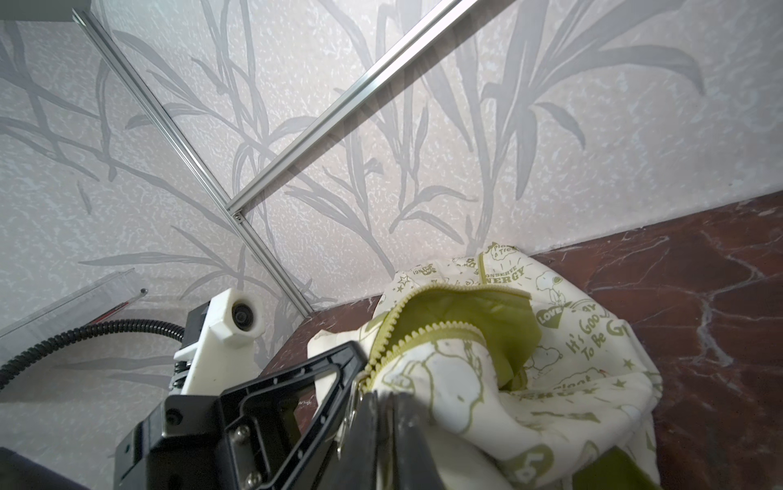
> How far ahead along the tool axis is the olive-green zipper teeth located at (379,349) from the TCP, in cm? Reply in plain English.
The remaining forward travel before the fingers are even with the olive-green zipper teeth located at (379,349) is 3.4 centimeters.
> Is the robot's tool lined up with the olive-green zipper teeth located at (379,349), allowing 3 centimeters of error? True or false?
true
